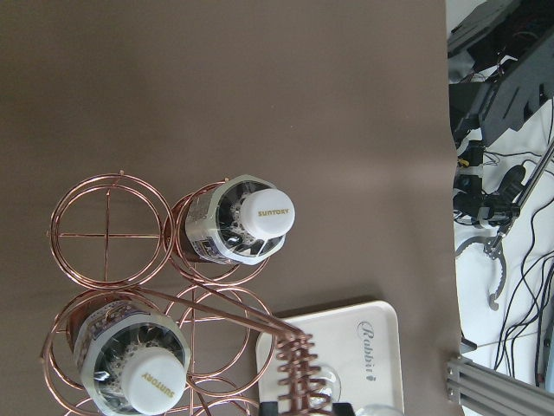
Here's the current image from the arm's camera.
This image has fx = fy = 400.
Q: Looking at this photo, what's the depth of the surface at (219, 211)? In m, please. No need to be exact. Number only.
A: 0.29
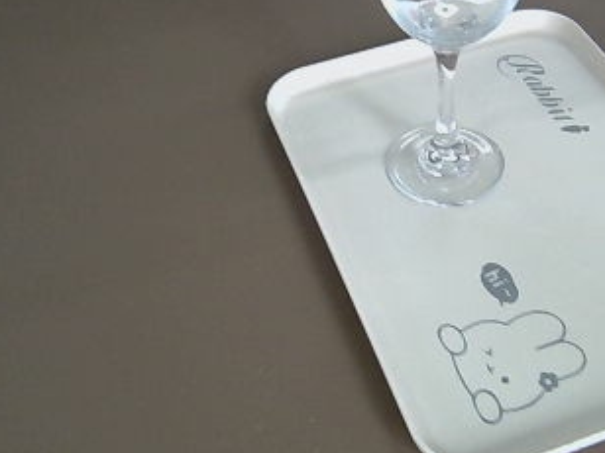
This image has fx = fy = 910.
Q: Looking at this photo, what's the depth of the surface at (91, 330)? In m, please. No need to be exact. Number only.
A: 0.49
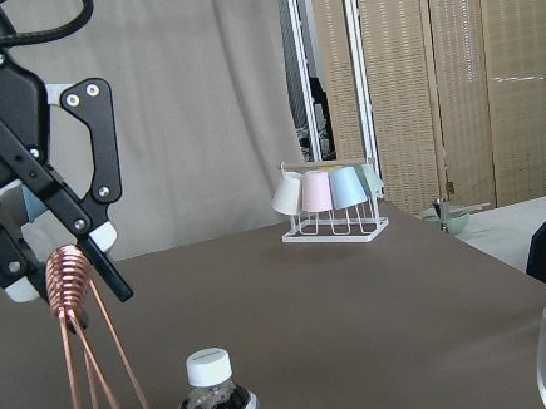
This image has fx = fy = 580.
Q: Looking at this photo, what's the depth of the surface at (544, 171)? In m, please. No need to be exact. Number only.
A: 2.32
